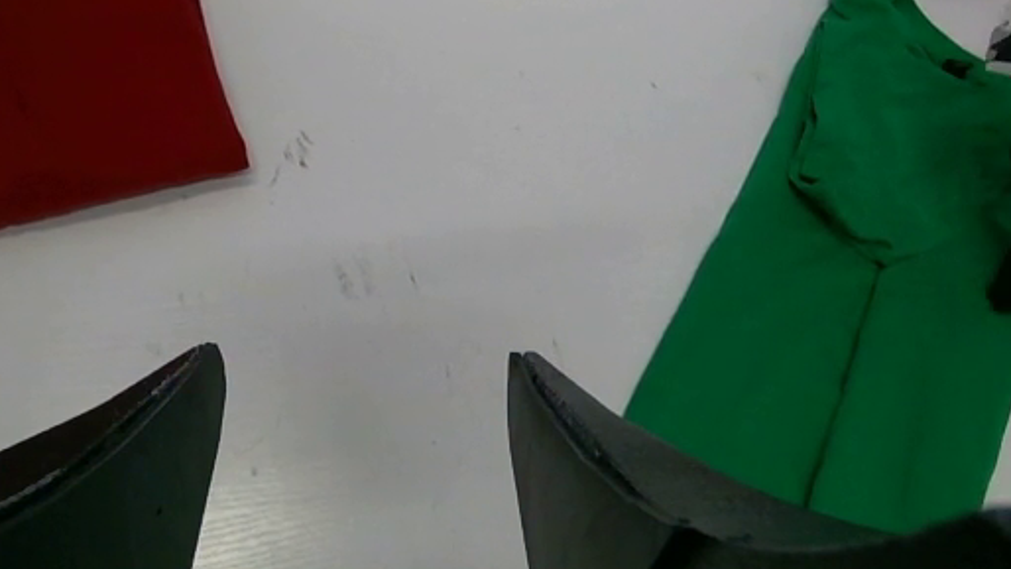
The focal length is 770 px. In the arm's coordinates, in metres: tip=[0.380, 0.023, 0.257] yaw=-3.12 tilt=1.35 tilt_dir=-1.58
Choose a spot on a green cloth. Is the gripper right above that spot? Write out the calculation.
Green cloth: pixel (834, 365)
Spot straight below the gripper: (315, 538)
Error right in the image ≈ 0.293 m
Error up in the image ≈ 0.102 m
Image right, in the arm's axes = (cos(yaw), sin(yaw)) = (cos(-3.12), sin(-3.12)) = (-1.000, -0.022)
Image up, in the arm's axes = (-sin(yaw), cos(yaw)) = (0.022, -1.000)
Move = error right × image right + error up × image up = 0.293 × (-1.000, -0.022) + 0.102 × (0.022, -1.000) = (-0.291, -0.108) m
New position = tip + move = (0.380, 0.023) + (-0.291, -0.108) = (0.089, -0.085) m
Length of the move = √((-0.291)² + (-0.108)²) = 0.310 m
Lined up (within 0.02 m)? 0.310 ≥ 0.02, so no
